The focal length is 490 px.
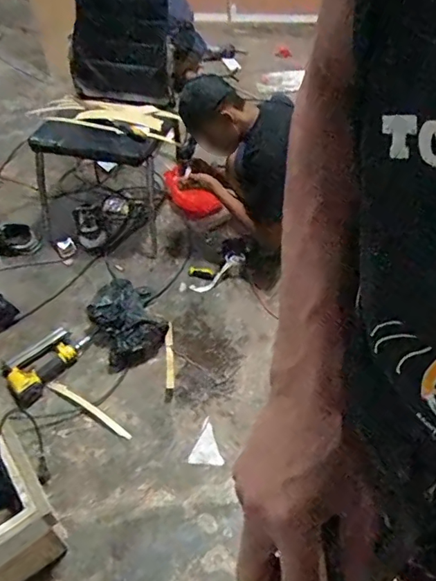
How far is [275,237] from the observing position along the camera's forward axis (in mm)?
1856

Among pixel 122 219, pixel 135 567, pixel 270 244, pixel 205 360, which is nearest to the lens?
pixel 135 567

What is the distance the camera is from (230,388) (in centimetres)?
148.3

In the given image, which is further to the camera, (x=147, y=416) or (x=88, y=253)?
(x=88, y=253)

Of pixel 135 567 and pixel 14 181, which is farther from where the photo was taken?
pixel 14 181

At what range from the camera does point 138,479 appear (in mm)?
1287

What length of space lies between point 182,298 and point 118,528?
2.483ft

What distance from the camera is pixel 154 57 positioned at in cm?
174.6

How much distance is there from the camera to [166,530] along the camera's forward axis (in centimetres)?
119.7

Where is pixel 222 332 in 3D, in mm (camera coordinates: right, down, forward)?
(16, 138, 1642)

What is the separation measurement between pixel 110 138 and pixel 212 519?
3.914 ft

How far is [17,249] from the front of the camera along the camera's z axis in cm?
193.7

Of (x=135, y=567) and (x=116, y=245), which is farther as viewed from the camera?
(x=116, y=245)

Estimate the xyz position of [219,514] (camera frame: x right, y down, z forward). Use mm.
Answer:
(5, 552, 1224)

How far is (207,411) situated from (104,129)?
0.990m

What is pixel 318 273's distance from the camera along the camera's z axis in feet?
1.143

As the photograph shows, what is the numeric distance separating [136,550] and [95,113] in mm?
1411

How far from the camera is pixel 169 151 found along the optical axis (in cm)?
214.7

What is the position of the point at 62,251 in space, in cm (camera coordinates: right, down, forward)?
(-59.5, -15.0, 192.2)

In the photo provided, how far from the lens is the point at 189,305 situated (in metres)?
1.697

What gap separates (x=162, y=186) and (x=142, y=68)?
53.3cm

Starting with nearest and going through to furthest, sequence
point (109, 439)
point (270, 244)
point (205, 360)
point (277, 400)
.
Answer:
point (277, 400)
point (109, 439)
point (205, 360)
point (270, 244)

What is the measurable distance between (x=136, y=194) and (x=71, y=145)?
61.9 cm
